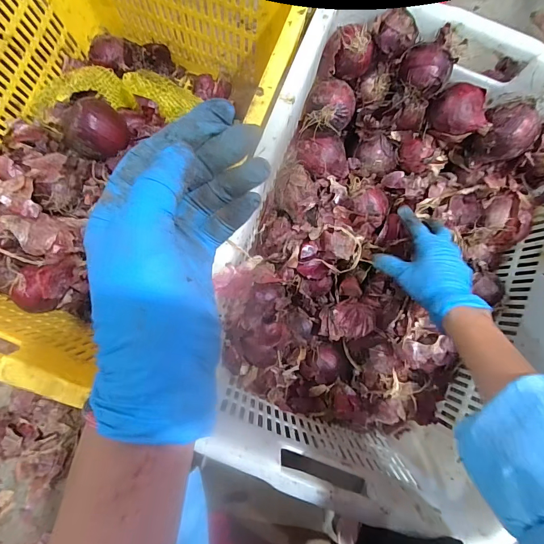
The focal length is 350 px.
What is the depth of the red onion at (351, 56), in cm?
46.4
